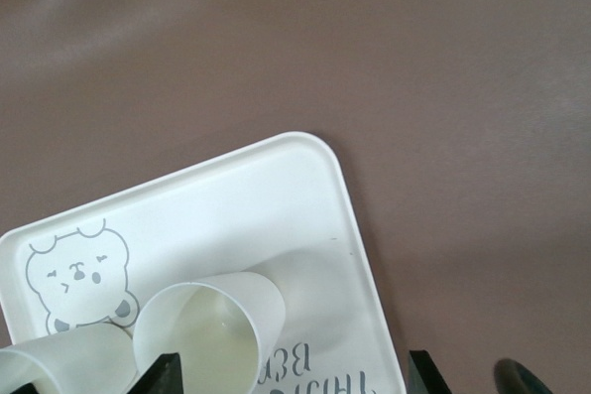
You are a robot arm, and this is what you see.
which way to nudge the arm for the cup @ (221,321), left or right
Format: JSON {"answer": "left"}
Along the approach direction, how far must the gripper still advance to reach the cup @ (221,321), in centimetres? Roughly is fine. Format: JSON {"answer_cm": 12}
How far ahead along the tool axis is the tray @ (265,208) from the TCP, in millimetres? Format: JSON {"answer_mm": 126}
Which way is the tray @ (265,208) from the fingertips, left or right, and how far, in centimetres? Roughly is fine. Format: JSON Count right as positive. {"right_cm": -3}
